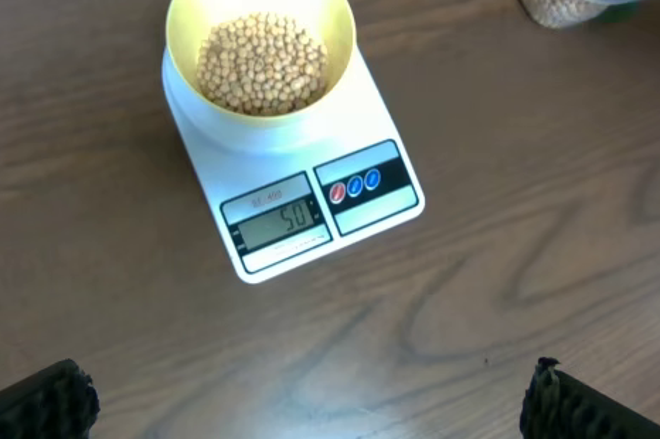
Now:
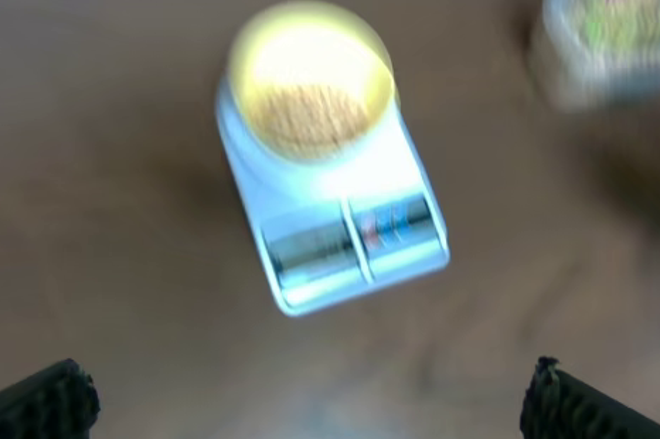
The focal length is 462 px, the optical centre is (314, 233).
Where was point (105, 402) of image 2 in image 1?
hidden
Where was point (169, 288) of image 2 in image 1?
[121, 263]
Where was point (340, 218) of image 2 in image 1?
[303, 175]
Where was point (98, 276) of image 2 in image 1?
[43, 256]
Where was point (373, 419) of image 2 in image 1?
[349, 387]
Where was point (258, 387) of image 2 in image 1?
[225, 362]
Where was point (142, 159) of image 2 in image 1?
[80, 123]
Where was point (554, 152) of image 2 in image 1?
[539, 85]
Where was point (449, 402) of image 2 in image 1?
[430, 364]
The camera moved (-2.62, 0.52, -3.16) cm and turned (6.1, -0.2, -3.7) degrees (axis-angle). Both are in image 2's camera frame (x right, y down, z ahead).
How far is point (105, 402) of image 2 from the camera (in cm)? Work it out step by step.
In image 1: hidden, so can't triangulate
Estimated depth ≈ 33.0 cm
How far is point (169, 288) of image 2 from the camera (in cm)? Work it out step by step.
In image 1: (121, 263)
Lens distortion: small
Without the rotation = (121, 263) rotated by (-6.1, 0.2, 3.7) degrees = (118, 300)
Parallax in x = 118 − 169 = -51 px
Pixels from centre = 118 − 314 = -196 px
Depth = (focal length × move right − pixels from centre × move ahead) ÷ parallax = (462 × (-2.62) − (-196) × (-3.16)) ÷ (-51) = (-1210.44 − 619.36) ÷ (-51) = -1829.8 ÷ (-51) = 35.9 cm
